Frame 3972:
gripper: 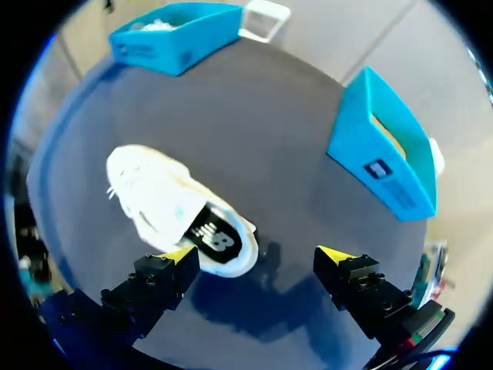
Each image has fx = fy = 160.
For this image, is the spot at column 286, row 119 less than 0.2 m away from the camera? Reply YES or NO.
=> NO
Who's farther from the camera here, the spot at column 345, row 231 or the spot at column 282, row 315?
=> The spot at column 345, row 231
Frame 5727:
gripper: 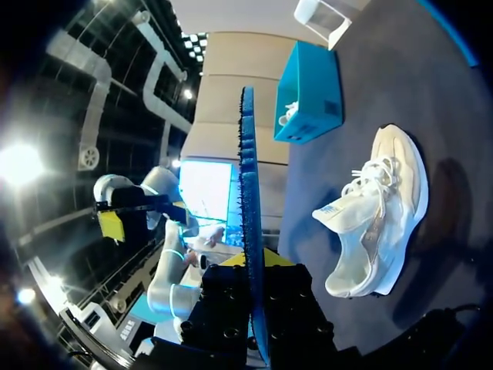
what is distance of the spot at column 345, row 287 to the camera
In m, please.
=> Around 0.188 m
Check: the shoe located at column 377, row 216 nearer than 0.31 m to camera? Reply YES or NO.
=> YES
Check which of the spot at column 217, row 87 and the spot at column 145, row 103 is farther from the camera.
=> The spot at column 145, row 103
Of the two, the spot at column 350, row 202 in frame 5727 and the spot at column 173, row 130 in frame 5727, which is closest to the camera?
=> The spot at column 350, row 202 in frame 5727
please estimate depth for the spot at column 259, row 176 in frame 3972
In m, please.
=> Around 0.289 m
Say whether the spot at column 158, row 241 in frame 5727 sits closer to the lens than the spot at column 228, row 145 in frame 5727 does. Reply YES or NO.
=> NO
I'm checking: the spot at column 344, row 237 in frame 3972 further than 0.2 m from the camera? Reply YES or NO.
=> YES
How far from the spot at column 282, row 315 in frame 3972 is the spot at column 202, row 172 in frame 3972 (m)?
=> Around 0.310 m
